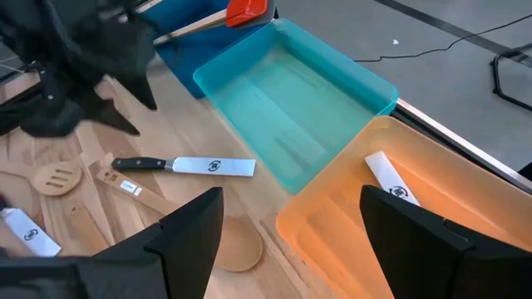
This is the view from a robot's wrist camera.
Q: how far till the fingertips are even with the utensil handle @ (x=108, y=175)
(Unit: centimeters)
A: 29.1 centimeters
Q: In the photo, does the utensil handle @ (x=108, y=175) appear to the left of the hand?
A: Yes
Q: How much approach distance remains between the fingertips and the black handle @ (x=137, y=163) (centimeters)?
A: 29.1 centimeters
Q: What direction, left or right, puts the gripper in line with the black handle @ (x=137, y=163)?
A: Left
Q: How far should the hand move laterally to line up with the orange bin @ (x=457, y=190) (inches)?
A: 8.1 inches right
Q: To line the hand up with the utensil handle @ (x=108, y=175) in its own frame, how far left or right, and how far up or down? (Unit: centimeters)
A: 27.3 centimeters left / 13.3 centimeters down
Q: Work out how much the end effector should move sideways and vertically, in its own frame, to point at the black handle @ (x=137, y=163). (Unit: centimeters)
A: 22.2 centimeters left / 11.1 centimeters down
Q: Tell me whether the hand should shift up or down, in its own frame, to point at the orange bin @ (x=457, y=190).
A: Down
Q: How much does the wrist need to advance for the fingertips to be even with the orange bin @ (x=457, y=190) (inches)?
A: 7.0 inches
